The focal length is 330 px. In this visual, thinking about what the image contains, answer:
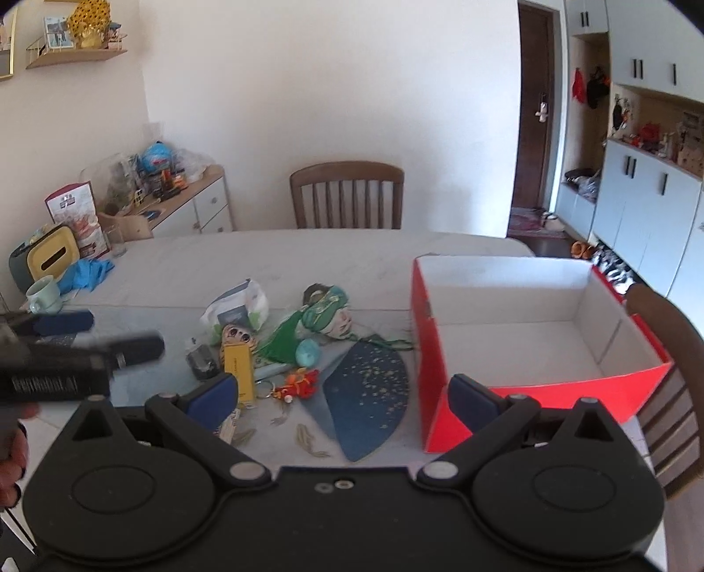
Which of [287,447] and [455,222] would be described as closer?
[287,447]

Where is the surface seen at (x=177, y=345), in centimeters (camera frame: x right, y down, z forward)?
(-25.5, 6.9, 44.9)

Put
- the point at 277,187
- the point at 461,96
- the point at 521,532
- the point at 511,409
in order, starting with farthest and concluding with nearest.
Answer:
1. the point at 277,187
2. the point at 461,96
3. the point at 511,409
4. the point at 521,532

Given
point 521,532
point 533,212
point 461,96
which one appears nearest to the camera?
point 521,532

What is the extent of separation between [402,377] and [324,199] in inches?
42.23

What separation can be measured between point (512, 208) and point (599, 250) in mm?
1072

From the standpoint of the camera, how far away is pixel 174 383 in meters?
0.387

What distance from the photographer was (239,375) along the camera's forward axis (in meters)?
0.359

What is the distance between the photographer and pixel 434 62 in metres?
1.001

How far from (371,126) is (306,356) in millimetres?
1112

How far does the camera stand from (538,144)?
96.82 inches

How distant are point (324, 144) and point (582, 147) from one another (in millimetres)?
2616

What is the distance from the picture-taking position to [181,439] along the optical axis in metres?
0.064

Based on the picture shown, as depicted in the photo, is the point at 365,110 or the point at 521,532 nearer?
the point at 521,532

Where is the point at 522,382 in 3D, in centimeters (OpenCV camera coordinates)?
(22.0, 10.2, 35.7)

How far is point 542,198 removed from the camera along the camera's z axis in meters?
2.740

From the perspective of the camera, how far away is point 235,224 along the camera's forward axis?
4.809 feet

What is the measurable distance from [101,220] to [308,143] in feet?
2.796

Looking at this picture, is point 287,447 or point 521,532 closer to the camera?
point 521,532

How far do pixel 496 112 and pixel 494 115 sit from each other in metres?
0.018

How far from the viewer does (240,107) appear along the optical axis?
1.144 meters

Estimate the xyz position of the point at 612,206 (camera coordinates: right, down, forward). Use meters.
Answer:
(1.997, -0.705, 1.766)

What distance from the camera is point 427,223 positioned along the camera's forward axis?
1419 millimetres
